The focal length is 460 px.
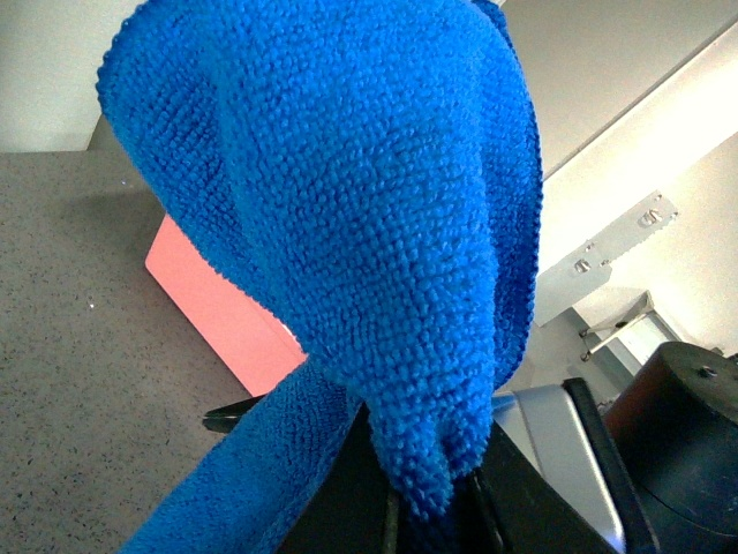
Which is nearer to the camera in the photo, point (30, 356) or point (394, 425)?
point (394, 425)

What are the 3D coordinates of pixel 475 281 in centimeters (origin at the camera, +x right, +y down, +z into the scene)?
(1.6, 0.0, 7.0)

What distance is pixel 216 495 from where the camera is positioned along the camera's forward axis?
0.12 m

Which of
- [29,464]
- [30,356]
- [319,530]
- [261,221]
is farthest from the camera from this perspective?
[30,356]

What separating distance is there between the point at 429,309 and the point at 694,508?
0.536 feet

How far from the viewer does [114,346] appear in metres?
0.41

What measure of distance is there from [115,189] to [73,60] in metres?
0.15

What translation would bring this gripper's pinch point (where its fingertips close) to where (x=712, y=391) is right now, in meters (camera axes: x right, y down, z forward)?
(0.112, 0.017, 0.059)

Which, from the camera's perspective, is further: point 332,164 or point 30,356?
point 30,356

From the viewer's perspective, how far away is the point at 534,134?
0.337ft

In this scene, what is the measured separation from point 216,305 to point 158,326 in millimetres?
63

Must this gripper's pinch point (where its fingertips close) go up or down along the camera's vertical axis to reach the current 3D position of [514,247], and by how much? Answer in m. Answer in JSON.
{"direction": "up", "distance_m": 0.029}

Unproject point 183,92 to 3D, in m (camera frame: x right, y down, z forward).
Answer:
(-0.033, -0.034, 0.082)

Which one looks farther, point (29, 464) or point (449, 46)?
point (29, 464)

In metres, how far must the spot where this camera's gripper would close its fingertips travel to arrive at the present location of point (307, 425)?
0.03

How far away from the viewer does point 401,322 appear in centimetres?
6.8

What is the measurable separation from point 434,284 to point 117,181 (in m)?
0.57

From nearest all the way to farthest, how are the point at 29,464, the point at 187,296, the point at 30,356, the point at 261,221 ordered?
1. the point at 261,221
2. the point at 29,464
3. the point at 30,356
4. the point at 187,296

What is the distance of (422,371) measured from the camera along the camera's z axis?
0.218 feet

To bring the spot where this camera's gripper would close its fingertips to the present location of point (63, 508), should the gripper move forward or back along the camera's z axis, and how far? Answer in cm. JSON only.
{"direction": "forward", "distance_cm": 20.5}

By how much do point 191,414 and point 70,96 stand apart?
1.087 feet

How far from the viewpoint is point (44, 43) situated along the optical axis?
38.9 cm

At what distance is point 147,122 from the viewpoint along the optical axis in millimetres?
85

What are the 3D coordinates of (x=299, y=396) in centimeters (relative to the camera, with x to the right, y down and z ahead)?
(-1.9, 3.1, 12.6)

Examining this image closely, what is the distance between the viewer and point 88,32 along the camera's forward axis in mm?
402

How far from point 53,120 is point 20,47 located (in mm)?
88

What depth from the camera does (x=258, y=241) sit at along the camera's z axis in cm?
8.0
